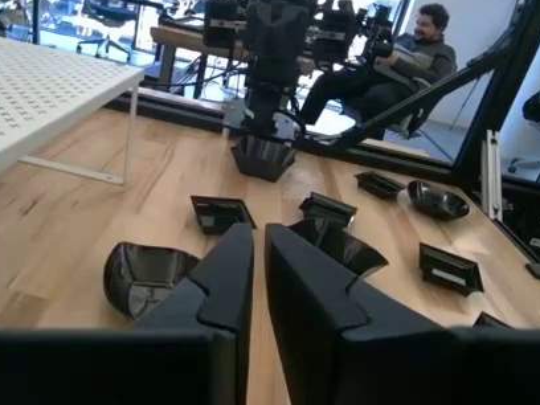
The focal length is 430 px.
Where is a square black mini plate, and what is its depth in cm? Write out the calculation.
Pixel: (220, 212)
Edge pixels: (196, 215), (250, 215)
Span in pixels = 250 - 196 = 54 px
Physical span ≈ 6.1 cm
Depth = focal length · physical span / span in pixels = 430 · 6.1 / 54 = 48.6 cm
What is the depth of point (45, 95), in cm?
31.5
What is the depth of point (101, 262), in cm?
36.9
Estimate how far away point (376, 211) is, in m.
0.58
